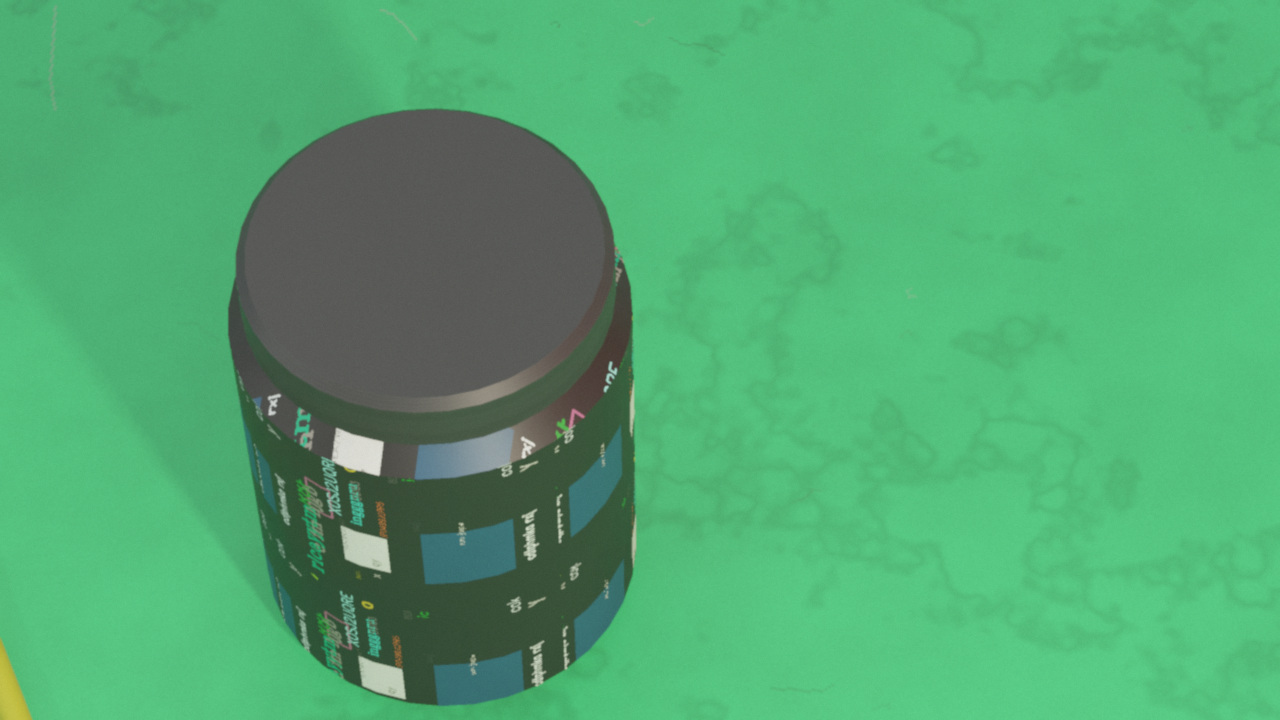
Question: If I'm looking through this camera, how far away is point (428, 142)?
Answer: Approximately 728 mm.

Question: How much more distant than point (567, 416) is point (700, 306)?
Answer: Approximately 133 mm.

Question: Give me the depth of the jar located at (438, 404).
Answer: Approximately 693 mm.

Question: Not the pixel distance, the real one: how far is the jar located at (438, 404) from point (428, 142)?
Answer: Approximately 63 mm.

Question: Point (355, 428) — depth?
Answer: Approximately 701 mm.

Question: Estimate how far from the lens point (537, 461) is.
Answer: Approximately 712 mm.

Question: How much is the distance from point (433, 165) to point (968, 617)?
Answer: Approximately 163 mm.

